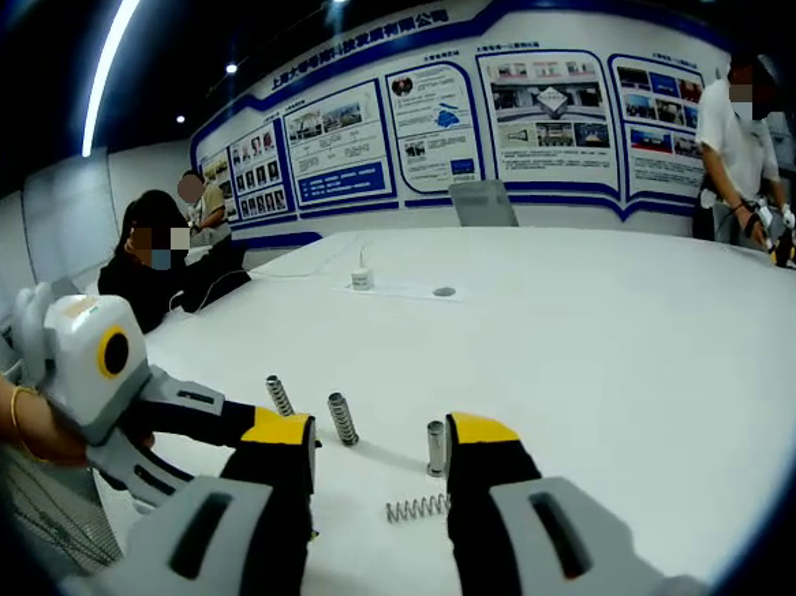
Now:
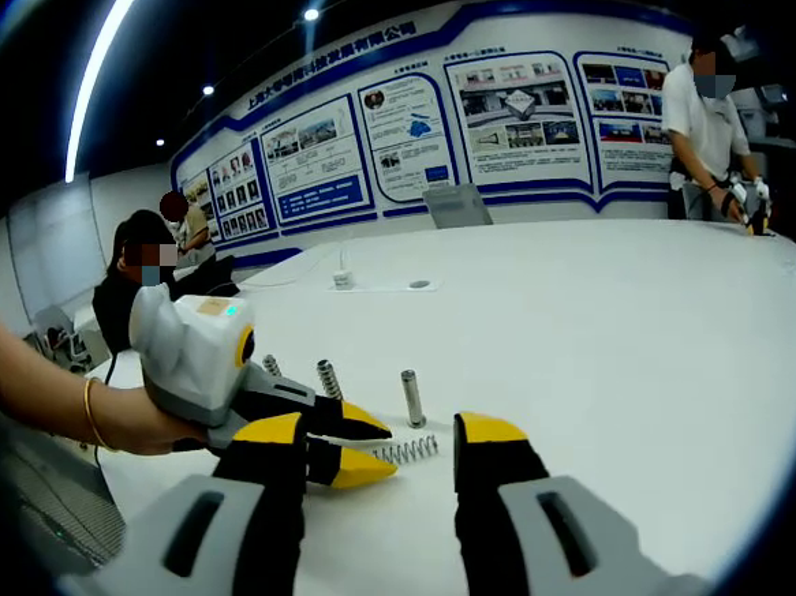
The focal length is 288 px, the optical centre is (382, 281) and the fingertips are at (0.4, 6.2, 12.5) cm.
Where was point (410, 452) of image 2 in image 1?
[426, 506]
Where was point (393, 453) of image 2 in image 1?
[409, 507]
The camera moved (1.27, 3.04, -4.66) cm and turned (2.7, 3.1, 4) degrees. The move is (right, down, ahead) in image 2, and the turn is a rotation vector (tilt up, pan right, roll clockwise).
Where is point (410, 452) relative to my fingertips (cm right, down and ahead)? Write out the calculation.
In image 1: (426, 506)
Lens distortion: too large to triangulate
Depth ≈ 19.9 cm
Right of the camera ≈ 2.2 cm
Down from the camera ≈ 13.6 cm
Offset = (right, down, depth) − fingertips = (2.2, 13.6, 19.9) − (0.4, 6.2, 12.5) = (1.8, 7.4, 7.4) cm
Between the fingers? no
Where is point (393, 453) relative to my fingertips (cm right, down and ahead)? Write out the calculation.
In image 1: (409, 507)
Lens distortion: too large to triangulate
Depth ≈ 19.7 cm
Right of the camera ≈ 0.9 cm
Down from the camera ≈ 13.5 cm
Offset = (right, down, depth) − fingertips = (0.9, 13.5, 19.7) − (0.4, 6.2, 12.5) = (0.5, 7.3, 7.2) cm
Between the fingers? no
